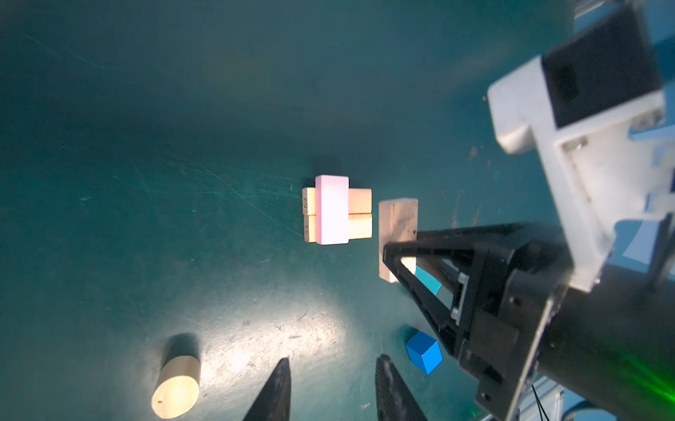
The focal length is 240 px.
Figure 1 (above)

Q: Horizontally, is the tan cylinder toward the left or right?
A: left
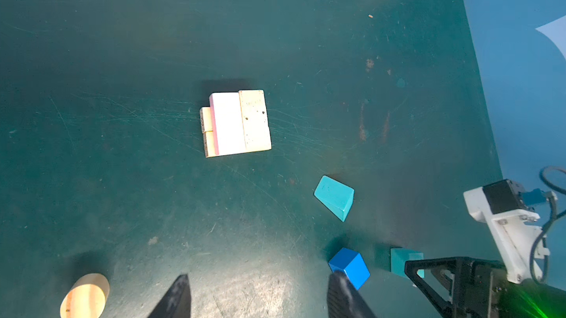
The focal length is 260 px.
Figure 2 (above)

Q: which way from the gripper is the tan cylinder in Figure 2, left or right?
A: left
